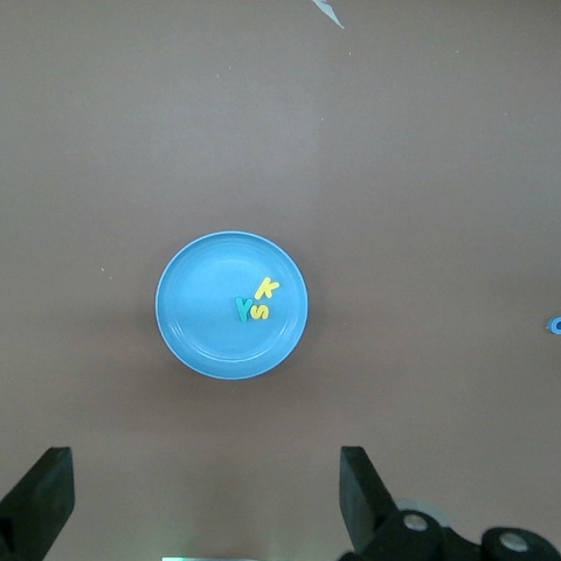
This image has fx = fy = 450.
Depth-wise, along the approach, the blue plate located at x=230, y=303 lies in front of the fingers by 45.0 cm.
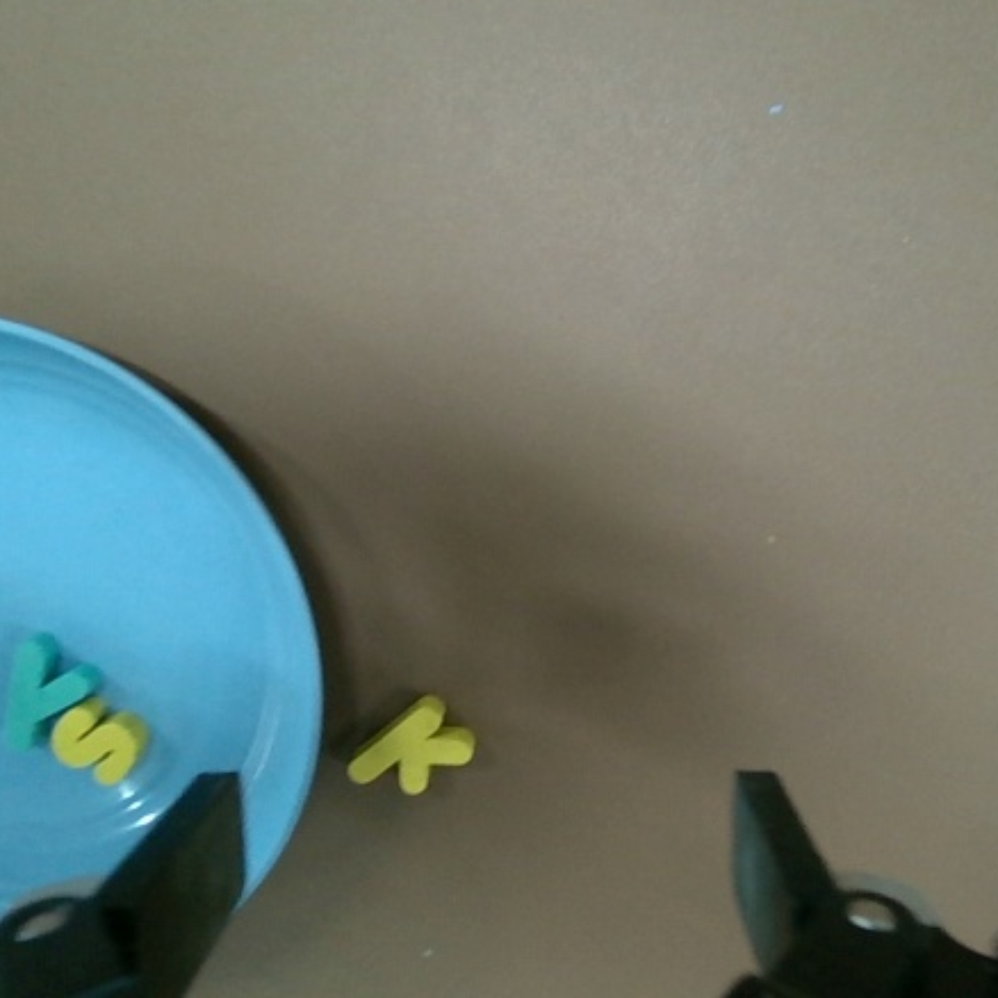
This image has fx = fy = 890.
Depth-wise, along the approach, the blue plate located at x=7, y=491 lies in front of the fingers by 9.2 cm.
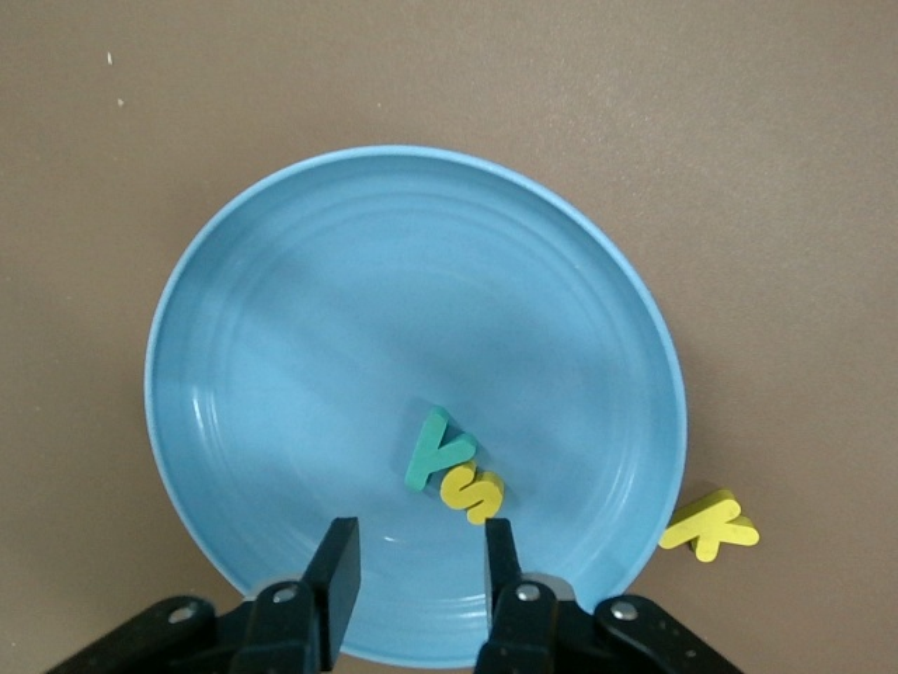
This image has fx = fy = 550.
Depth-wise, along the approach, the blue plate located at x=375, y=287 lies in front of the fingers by 5.0 cm.
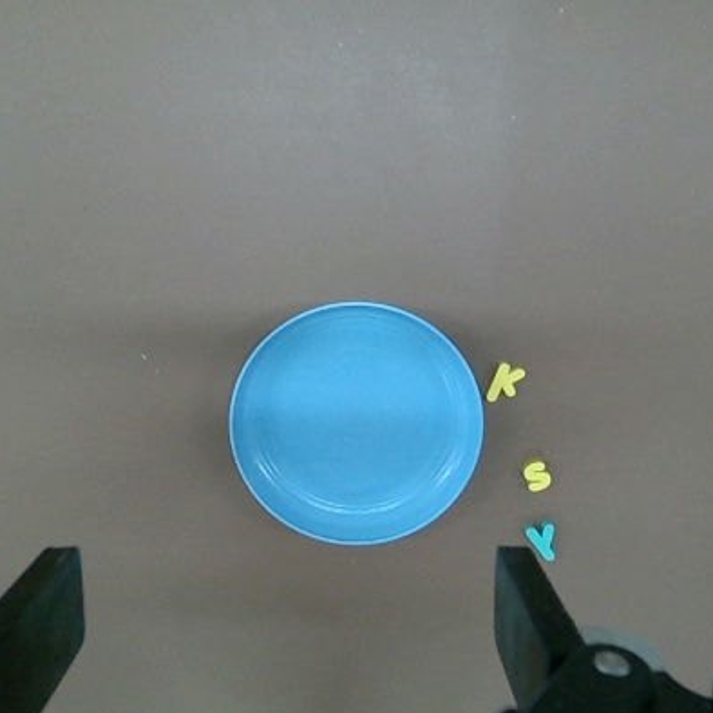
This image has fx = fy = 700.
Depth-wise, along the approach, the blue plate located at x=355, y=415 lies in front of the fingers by 40.1 cm.
